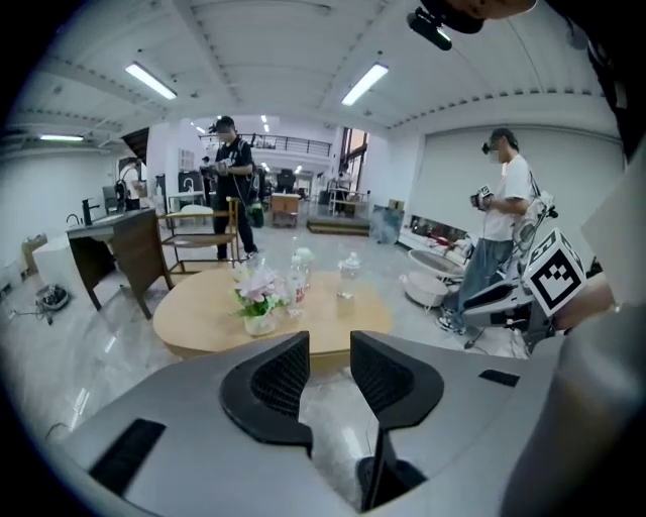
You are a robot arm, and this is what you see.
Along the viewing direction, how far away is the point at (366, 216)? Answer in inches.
around 169.5 inches
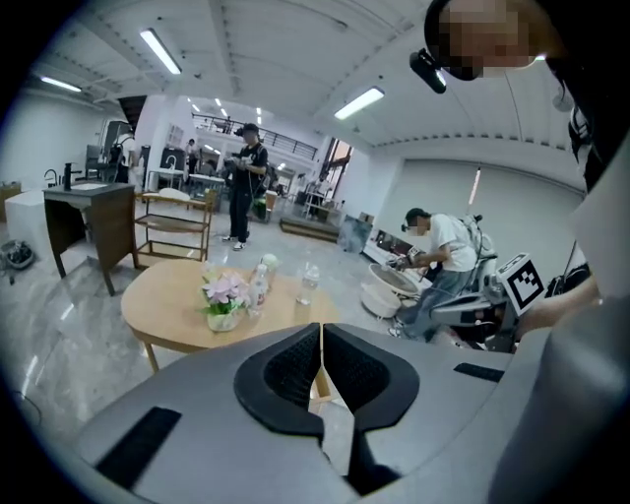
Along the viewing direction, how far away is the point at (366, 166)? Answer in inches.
around 144.1 inches
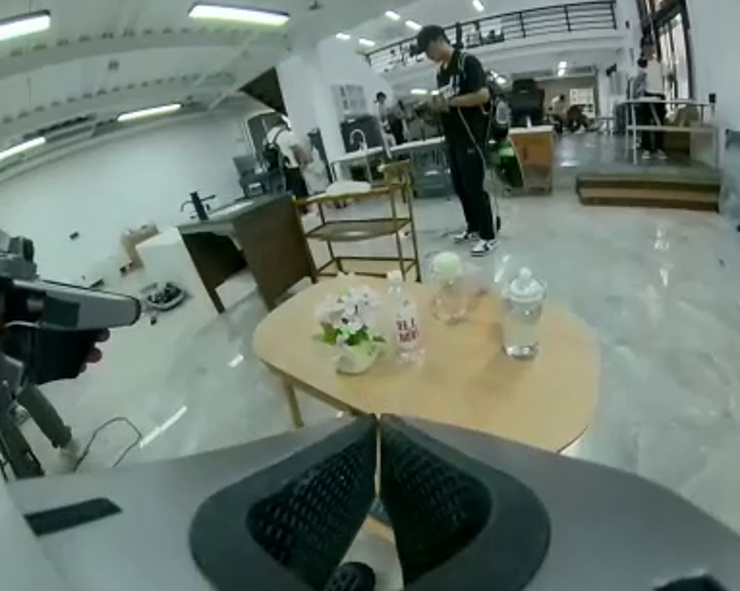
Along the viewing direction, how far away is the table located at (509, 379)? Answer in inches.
around 21.3 inches
